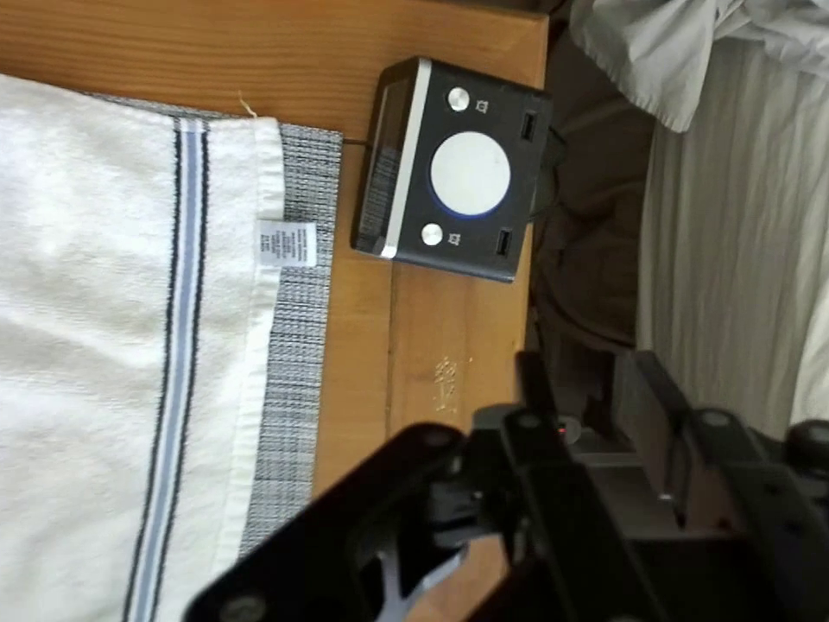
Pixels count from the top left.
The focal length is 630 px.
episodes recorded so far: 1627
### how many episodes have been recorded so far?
1627 episodes have been recorded so far.

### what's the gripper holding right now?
it doesn't seem to be holding anything.

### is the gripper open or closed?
it looks open

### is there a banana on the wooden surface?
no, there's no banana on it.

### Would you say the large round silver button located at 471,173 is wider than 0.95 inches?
Yes.

